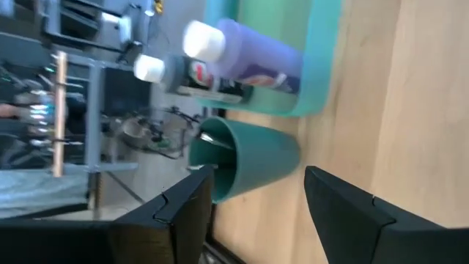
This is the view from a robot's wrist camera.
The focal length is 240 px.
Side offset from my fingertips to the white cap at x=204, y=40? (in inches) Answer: 1.4 inches to the left
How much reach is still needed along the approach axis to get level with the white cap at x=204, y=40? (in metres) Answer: 0.100 metres
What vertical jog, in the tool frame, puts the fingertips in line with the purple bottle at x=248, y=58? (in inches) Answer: 1.9 inches up
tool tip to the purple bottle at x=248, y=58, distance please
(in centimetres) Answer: 12.2 centimetres
